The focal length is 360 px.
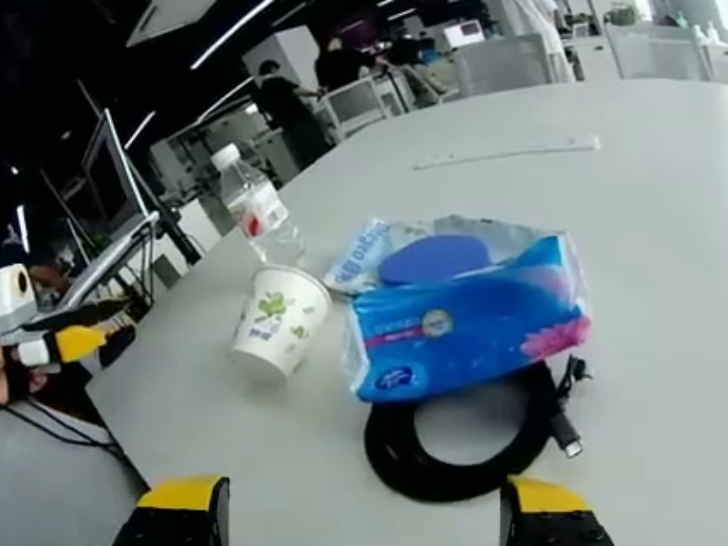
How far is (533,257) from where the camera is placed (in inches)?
7.23

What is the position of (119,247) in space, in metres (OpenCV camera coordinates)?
(-0.442, -0.062, 0.547)

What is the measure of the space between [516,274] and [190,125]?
5.830 m

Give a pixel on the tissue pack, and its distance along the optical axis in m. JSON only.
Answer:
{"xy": [466, 327], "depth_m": 0.195}

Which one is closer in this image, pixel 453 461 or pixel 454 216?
pixel 453 461

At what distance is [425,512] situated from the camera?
147mm

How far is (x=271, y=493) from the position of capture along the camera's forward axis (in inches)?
7.54

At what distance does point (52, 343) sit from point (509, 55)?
1.648 m

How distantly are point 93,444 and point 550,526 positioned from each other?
1.473ft

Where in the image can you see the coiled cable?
(463,439)

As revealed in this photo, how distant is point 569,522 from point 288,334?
23.0cm

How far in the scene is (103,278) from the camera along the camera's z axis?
524 mm

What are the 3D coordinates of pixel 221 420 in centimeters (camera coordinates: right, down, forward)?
(-12.2, 12.3, 27.1)

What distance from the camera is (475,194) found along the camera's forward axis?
413 millimetres

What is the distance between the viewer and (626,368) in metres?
0.159

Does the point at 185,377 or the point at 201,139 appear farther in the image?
the point at 201,139

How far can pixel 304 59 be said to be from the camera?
4.807m

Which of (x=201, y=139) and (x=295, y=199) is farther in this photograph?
(x=201, y=139)

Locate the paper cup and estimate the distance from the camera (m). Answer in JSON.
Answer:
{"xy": [276, 322], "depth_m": 0.263}

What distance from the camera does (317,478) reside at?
0.190 meters
